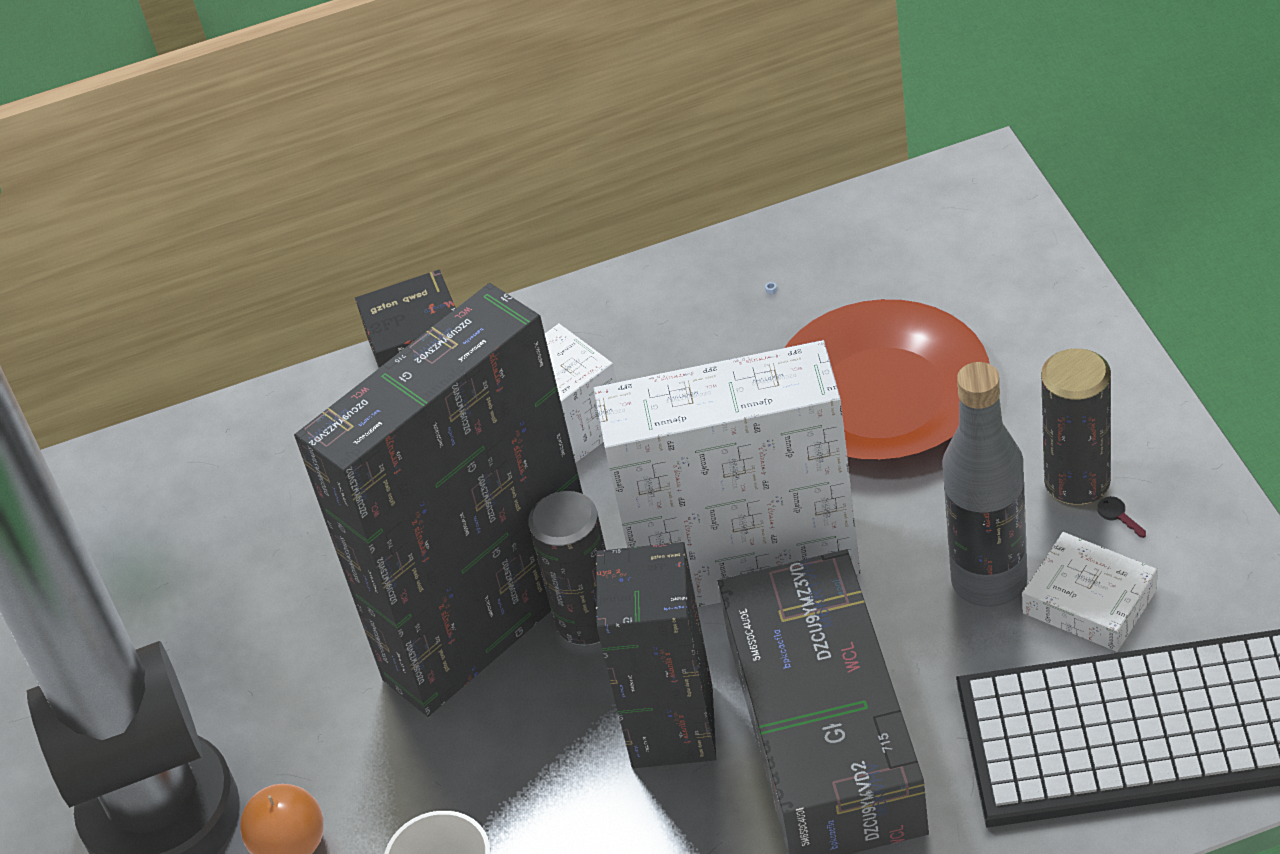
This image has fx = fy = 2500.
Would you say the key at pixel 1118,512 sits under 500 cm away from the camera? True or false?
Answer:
true
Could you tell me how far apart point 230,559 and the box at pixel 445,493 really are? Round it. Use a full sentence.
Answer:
The distance from point 230,559 to the box at pixel 445,493 is 33 cm.
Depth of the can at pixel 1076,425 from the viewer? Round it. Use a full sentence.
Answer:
Relative to the camera, the can at pixel 1076,425 sits at a depth of 193 cm.
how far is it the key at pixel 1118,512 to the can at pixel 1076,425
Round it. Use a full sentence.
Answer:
The estimated distance from the can at pixel 1076,425 to the key at pixel 1118,512 is 10 cm.
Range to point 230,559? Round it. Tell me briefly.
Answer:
In camera coordinates, point 230,559 has a depth of 209 cm.
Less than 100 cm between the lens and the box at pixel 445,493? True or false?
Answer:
false
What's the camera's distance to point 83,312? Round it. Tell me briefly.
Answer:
Along the camera's viewing axis, point 83,312 is 252 cm out.
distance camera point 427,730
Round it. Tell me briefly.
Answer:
The depth at point 427,730 is 194 cm.
